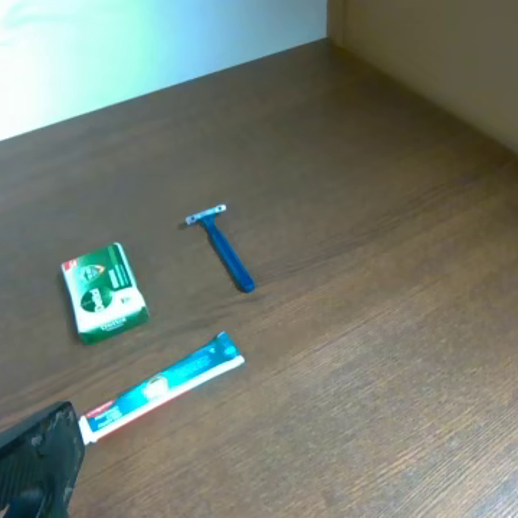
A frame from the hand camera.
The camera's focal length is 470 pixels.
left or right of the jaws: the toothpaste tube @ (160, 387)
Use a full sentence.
Relative to my fingers, the toothpaste tube @ (160, 387) is on my left.
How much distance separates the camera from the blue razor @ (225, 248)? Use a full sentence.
The blue razor @ (225, 248) appears at a camera distance of 47.1 cm.
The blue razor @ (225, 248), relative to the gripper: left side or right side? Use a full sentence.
The blue razor @ (225, 248) lies to the gripper's left.
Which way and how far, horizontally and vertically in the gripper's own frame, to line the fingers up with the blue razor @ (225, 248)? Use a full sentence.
The sideways and vertical offset from the gripper's axis to the blue razor @ (225, 248) is 8.2 cm to the left and 11.6 cm down.
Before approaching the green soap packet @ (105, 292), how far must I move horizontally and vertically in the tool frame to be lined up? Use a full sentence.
To center the green soap packet @ (105, 292) on the tool axis, the gripper moves 17.6 cm to the left and 12.6 cm down.
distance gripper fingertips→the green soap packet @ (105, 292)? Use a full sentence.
The straight-line distance between the gripper tips and the green soap packet @ (105, 292) is 35.9 cm.
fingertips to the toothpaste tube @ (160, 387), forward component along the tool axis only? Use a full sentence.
To be level with the toothpaste tube @ (160, 387), the gripper must still advance 21.3 cm.
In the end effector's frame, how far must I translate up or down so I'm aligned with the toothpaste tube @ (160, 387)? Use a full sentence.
The up/down offset of the toothpaste tube @ (160, 387) from the tool axis, in the gripper's frame, is 17.0 cm down.
